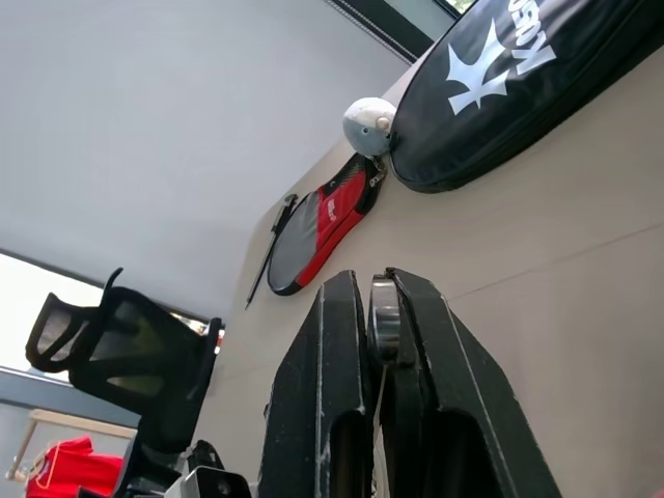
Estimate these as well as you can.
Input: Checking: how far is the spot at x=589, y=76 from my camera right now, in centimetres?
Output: 26.2
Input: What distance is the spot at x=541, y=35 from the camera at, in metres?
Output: 0.291
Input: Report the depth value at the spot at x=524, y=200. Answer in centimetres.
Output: 28.1
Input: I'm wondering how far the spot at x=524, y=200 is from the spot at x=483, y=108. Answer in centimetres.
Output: 9.1
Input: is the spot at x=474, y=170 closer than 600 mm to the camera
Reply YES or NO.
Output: YES
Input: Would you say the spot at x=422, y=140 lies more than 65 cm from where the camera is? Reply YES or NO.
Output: NO
